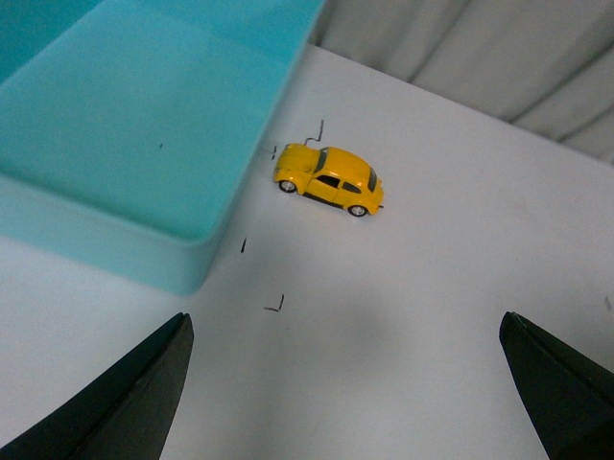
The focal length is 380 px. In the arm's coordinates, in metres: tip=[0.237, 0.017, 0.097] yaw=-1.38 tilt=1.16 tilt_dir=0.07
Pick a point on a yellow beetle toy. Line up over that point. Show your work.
Yellow beetle toy: pixel (328, 179)
Spot straight below the gripper: (237, 426)
Error right in the picture ≈ 0.053 m
Error up in the picture ≈ 0.197 m
Picture right, in the arm's axes = (cos(yaw), sin(yaw)) = (cos(-1.38), sin(-1.38)) = (0.190, -0.982)
Picture up, in the arm's axes = (-sin(yaw), cos(yaw)) = (0.982, 0.190)
Move = error right × picture right + error up × picture up = 0.053 × (0.190, -0.982) + 0.197 × (0.982, 0.190) = (0.204, -0.015) m
Goal = tip + move = (0.237, 0.017) + (0.204, -0.015) = (0.441, 0.002) m
Length of the move = √(0.204² + (-0.015)²) = 0.205 m
Lined up before moving (within 0.02 m)? 0.205 ≥ 0.02, so no
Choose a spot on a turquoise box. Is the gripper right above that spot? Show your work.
Turquoise box: pixel (126, 163)
Spot straight below the gripper: (237, 426)
Error right in the picture ≈ -0.116 m
Error up in the picture ≈ 0.190 m
Picture right, in the arm's axes = (cos(yaw), sin(yaw)) = (cos(-1.38), sin(-1.38)) = (0.190, -0.982)
Picture up, in the arm's axes = (-sin(yaw), cos(yaw)) = (0.982, 0.190)
Move = error right × picture right + error up × picture up = -0.116 × (0.190, -0.982) + 0.190 × (0.982, 0.190) = (0.165, 0.150) m
Goal = tip + move = (0.237, 0.017) + (0.165, 0.150) = (0.402, 0.167) m
Length of the move = √(0.165² + 0.150²) = 0.223 m
Lined up (within 0.02 m)? 0.223 ≥ 0.02, so no
